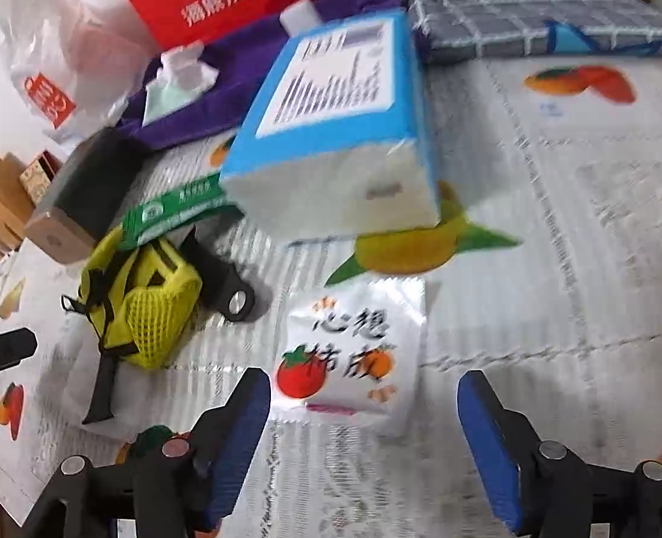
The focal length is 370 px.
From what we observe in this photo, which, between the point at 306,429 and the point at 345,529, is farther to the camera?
the point at 306,429

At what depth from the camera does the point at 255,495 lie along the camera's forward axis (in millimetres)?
129

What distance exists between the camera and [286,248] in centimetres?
19.7

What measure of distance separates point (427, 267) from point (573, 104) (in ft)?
0.501

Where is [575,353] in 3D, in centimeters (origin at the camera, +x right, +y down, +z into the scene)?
(9.0, 3.1, 11.3)

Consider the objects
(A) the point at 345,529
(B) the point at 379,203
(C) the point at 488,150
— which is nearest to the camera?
(A) the point at 345,529

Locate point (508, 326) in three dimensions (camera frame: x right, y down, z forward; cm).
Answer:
(6.8, 2.2, 13.0)

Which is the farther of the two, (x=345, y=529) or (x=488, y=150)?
(x=488, y=150)

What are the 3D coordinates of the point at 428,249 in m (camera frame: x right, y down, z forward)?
(0.044, -0.009, 0.163)

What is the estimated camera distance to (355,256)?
0.176 metres

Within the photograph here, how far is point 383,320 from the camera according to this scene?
0.152 meters

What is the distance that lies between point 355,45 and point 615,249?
0.571 ft

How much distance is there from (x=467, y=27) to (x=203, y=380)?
300mm

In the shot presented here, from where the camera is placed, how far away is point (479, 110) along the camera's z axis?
0.670ft

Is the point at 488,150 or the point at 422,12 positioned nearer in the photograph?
the point at 488,150

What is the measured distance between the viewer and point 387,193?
15.5 centimetres

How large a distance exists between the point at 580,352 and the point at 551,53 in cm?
23.7

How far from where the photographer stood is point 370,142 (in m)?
0.134

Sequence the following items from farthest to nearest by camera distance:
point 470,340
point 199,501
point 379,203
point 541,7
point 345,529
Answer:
point 541,7 → point 379,203 → point 470,340 → point 345,529 → point 199,501

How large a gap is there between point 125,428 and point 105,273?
10.0 centimetres

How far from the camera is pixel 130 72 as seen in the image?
1.459 ft

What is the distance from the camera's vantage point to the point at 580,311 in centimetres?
12.0

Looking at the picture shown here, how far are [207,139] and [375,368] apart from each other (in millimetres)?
269
